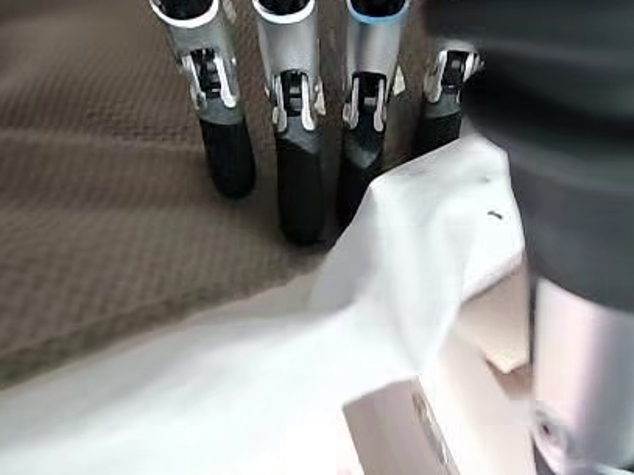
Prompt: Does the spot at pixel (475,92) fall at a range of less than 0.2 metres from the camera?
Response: yes

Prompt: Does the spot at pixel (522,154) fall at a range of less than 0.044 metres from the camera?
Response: no

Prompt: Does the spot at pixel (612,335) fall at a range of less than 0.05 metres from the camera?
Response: no

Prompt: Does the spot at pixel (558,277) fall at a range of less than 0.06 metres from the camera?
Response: no

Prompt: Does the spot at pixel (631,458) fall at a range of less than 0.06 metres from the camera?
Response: no

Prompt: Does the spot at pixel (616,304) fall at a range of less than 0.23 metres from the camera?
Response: yes

